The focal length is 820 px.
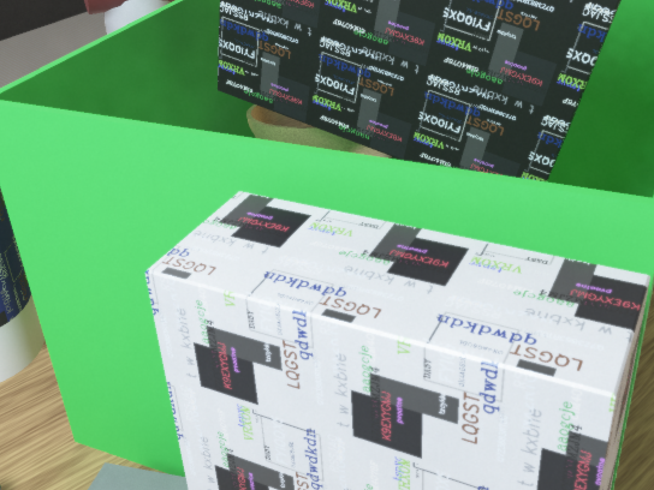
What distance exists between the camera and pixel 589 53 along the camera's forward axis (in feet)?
1.23

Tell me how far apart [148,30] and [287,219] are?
0.766 feet

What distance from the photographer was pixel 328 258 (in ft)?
0.90

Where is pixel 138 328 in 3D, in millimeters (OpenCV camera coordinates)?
(-95, 42, 414)

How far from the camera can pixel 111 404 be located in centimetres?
45.9

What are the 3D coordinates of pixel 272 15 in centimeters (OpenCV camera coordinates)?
(-2.9, -12.2, 43.4)

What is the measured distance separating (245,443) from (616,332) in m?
0.14

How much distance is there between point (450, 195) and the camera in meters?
0.30

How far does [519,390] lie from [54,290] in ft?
0.92

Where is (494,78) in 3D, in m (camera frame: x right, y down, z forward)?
(0.082, -0.082, 0.402)

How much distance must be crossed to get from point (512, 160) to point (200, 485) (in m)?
0.23

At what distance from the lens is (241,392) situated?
285mm

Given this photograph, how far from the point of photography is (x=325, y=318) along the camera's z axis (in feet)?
0.82

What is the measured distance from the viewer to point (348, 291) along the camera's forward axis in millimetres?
259

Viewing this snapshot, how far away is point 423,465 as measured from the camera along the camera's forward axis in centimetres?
26.1

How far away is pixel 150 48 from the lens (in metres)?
0.48

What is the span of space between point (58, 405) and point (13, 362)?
0.165 feet
